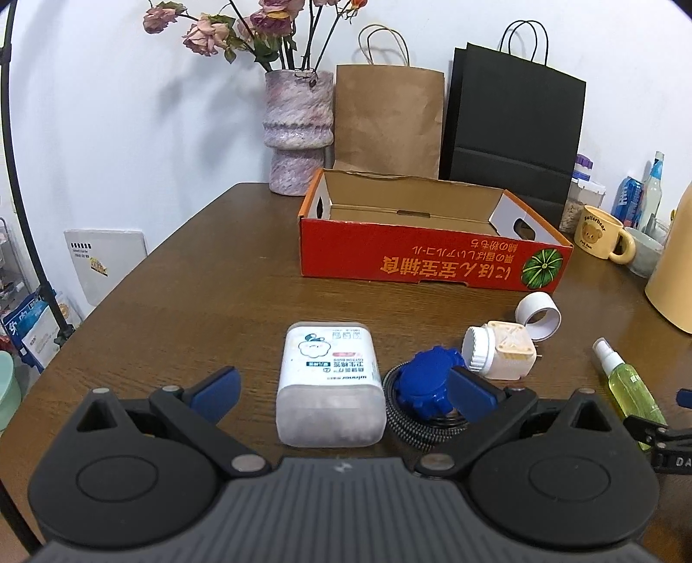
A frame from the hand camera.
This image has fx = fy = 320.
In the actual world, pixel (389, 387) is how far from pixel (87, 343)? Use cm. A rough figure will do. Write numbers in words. Twenty-nine centimetres
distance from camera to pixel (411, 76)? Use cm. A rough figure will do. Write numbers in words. Forty-nine centimetres
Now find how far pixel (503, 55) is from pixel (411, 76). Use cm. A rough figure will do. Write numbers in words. Eighteen centimetres
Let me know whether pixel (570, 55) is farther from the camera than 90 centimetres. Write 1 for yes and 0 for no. 0
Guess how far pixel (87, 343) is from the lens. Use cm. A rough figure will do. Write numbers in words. Twenty-four centimetres
